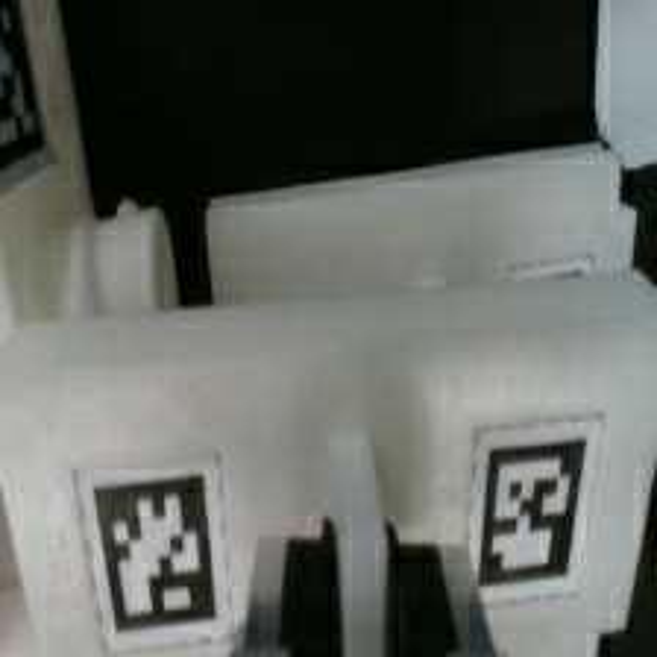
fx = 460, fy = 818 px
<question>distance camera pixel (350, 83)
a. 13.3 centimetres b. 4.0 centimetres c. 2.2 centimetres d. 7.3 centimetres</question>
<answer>a</answer>
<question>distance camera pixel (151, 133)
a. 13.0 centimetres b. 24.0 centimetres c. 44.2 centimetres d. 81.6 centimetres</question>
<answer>a</answer>
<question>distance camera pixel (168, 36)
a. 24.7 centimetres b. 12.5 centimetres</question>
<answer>b</answer>
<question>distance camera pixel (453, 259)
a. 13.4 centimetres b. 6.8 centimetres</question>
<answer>a</answer>
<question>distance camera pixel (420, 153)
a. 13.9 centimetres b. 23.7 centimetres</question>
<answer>a</answer>
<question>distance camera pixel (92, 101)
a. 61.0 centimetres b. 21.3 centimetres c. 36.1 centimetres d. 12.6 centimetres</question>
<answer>d</answer>
